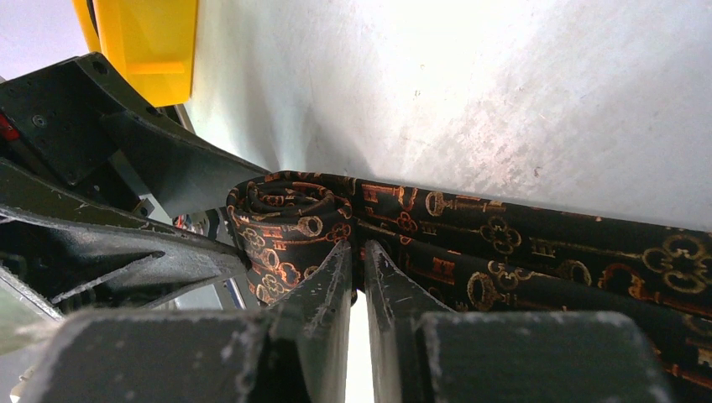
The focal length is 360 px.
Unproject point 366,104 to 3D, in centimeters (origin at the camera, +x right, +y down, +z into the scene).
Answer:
(0.3, -3.7, 13.8)

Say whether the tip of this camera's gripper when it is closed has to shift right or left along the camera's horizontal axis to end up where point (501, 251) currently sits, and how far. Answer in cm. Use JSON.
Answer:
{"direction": "right", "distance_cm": 4.0}

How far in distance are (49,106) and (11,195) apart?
0.215ft

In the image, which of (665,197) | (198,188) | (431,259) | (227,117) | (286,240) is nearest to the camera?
(665,197)

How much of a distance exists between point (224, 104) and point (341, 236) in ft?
0.560

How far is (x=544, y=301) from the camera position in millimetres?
89

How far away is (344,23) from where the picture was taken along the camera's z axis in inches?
5.41

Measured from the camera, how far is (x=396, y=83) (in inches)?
4.87

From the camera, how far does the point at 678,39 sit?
0.066 m

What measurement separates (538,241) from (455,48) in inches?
2.28

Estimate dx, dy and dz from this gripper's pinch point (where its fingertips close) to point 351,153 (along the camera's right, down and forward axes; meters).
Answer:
(-0.003, -0.039, 0.004)

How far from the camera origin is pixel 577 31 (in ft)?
0.255

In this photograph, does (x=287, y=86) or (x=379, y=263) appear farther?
(x=287, y=86)

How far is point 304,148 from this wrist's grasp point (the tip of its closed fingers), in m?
0.063

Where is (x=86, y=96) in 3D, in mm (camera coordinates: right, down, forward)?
(-144, -56, 189)

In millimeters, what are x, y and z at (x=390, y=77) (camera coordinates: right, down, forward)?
(11, -43, 125)

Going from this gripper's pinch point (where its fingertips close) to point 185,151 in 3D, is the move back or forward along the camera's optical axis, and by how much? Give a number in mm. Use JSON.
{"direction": "forward", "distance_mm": 52}

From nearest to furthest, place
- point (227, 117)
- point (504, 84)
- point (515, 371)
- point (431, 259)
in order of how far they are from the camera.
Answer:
point (515, 371) < point (504, 84) < point (431, 259) < point (227, 117)

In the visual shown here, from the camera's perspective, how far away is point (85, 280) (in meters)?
0.155

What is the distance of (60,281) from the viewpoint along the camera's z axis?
0.505ft

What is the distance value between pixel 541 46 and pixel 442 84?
30mm

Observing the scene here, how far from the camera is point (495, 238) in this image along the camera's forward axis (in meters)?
0.101

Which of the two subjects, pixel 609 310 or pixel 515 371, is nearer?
pixel 515 371

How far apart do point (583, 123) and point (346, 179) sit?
0.090 m

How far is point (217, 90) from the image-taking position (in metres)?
0.266

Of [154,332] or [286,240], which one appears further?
[286,240]

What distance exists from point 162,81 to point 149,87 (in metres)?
0.011
